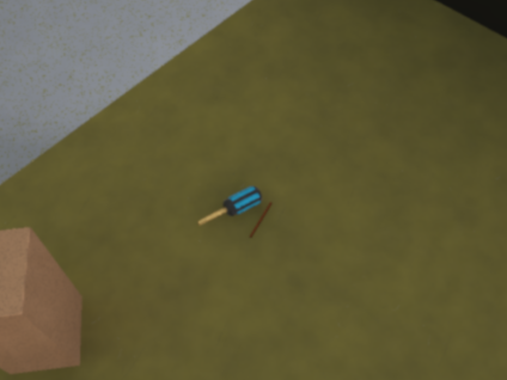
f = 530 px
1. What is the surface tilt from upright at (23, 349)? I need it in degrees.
Roughly 0°
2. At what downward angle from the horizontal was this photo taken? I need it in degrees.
Roughly 59°
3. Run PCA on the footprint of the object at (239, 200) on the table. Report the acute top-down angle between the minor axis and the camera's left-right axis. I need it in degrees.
Roughly 57°
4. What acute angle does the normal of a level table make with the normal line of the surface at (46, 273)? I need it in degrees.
Roughly 90°
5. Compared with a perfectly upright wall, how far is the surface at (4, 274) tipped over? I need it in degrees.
Roughly 90°
